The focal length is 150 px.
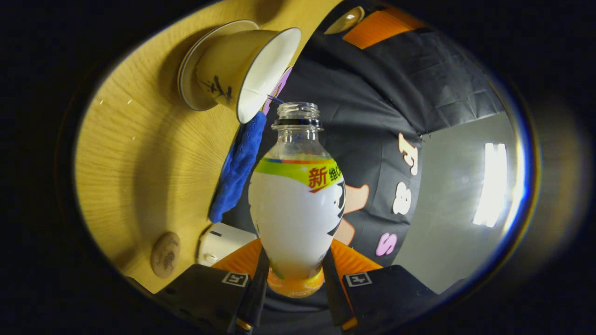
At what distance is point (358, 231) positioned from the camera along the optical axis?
661mm

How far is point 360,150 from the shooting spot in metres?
0.787

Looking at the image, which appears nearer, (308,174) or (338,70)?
(308,174)

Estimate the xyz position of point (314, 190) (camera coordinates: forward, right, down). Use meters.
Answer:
(0.073, 0.008, 0.011)

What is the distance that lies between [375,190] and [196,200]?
81.3 centimetres

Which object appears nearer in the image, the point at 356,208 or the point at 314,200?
the point at 314,200

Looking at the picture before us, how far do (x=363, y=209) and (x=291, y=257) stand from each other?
723mm

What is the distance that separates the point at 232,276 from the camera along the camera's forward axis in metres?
0.057

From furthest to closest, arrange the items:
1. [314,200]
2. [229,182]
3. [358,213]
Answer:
[358,213], [229,182], [314,200]

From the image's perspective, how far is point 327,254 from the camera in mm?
93

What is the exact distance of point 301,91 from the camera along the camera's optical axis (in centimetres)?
76.0

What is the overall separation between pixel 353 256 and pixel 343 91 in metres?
1.061

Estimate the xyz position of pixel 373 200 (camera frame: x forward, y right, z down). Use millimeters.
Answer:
(733, 407, 179)

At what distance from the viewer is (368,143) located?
82.5 cm

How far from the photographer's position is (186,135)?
0.117 m

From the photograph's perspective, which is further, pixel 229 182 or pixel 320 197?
pixel 229 182

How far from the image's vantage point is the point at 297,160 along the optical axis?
0.078 meters

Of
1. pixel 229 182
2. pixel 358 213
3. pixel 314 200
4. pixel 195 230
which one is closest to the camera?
pixel 314 200

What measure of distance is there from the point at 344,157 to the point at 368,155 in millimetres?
185

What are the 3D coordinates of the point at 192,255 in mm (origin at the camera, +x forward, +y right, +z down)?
(209, -228, 205)

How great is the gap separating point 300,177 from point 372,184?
0.800 meters

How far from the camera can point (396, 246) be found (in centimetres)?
75.9

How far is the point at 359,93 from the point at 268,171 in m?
1.120
